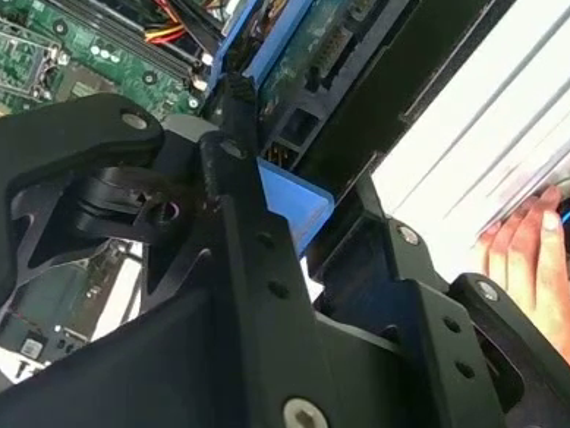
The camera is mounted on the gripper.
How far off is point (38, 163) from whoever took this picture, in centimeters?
8.4
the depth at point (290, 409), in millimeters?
65
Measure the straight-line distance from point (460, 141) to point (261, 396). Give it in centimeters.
44.8
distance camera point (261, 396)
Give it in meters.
0.064
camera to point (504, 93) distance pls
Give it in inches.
17.9
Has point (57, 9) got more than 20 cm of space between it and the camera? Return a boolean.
true
